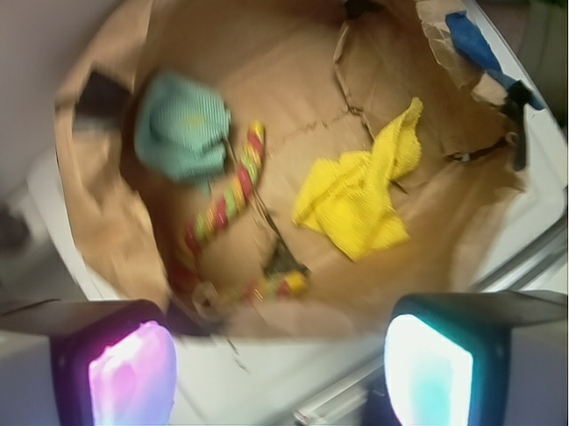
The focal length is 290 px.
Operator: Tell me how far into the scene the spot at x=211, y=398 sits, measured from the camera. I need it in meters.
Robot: approximately 0.239 m
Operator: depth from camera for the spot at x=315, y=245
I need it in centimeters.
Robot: approximately 23.6 cm
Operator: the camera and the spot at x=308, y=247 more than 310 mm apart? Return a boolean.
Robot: false
